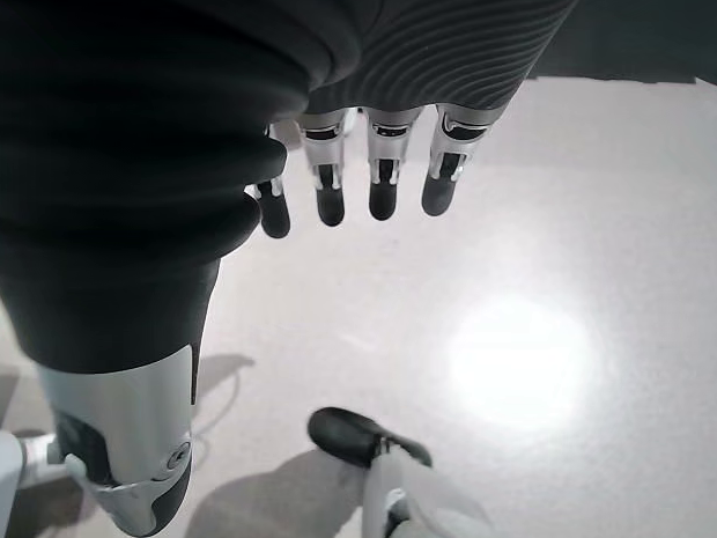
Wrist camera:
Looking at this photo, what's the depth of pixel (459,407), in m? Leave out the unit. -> 0.524
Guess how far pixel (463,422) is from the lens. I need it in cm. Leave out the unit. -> 51.9
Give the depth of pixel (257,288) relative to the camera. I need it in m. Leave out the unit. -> 0.603
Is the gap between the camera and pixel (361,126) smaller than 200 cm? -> Yes.
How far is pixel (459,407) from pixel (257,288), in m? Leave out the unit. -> 0.369
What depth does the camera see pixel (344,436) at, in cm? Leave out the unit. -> 51.0
